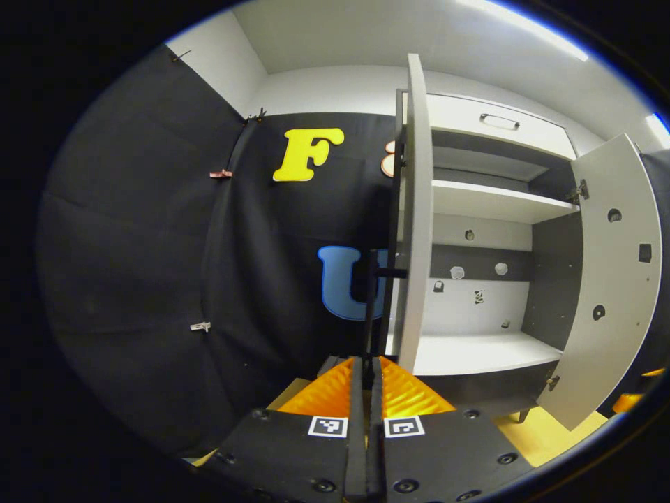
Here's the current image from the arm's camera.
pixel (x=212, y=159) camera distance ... 21.5 cm
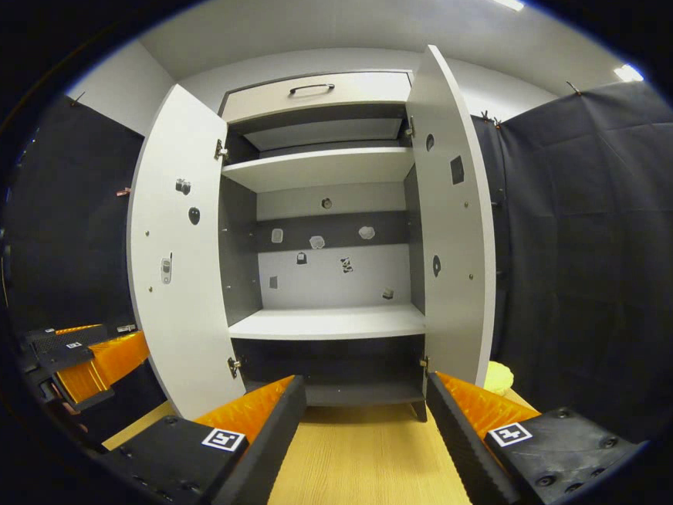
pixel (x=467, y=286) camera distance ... 27.9 cm
